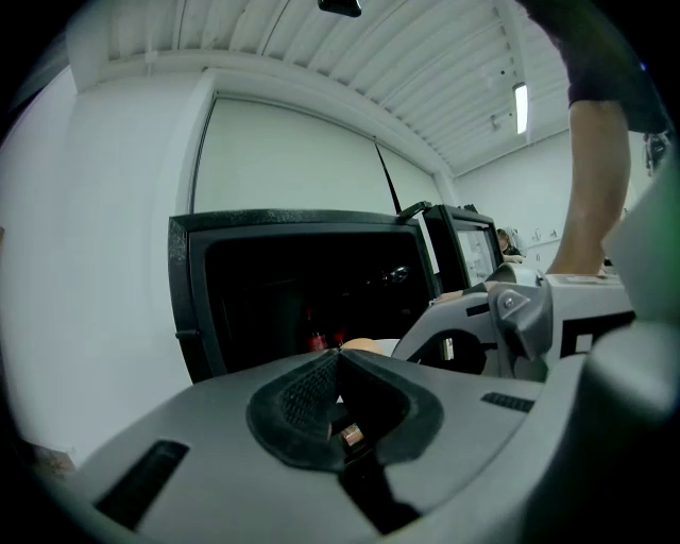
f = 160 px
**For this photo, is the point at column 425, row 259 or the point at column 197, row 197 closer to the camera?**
Comparing how far the point at column 425, row 259 and the point at column 197, row 197 are from the camera, the nearer is the point at column 425, row 259.

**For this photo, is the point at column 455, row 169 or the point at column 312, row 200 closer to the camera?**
Comparing how far the point at column 455, row 169 and the point at column 312, row 200 are from the camera, the nearer is the point at column 312, row 200.

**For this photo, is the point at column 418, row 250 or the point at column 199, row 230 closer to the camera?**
Comparing how far the point at column 418, row 250 and the point at column 199, row 230 are from the camera, the nearer is the point at column 199, row 230.

